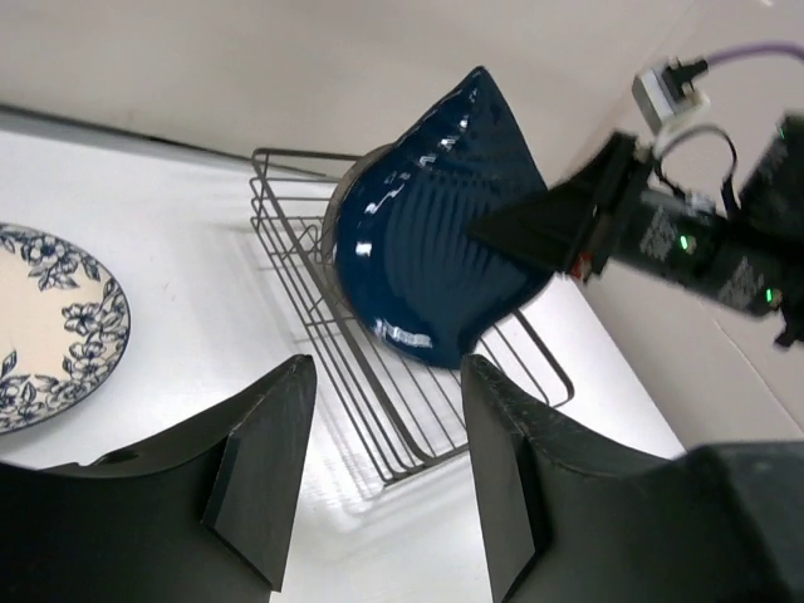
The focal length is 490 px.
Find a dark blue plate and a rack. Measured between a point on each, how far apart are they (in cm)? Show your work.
Dark blue plate: pixel (425, 288), depth ≈ 34.9 cm
Rack: pixel (400, 405), depth ≈ 57.1 cm
Difference across the image ≈ 12.8 cm
Depth difference = 57.1 - 34.9 = 22.2 cm
Distance = √(difference across the image² + depth difference²) = √(12.8² + 22.2²) = 25.6 cm
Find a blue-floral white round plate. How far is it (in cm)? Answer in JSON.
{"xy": [65, 317], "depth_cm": 43.9}
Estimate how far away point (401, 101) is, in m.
0.750
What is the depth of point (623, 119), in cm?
92.4
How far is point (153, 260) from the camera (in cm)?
53.0
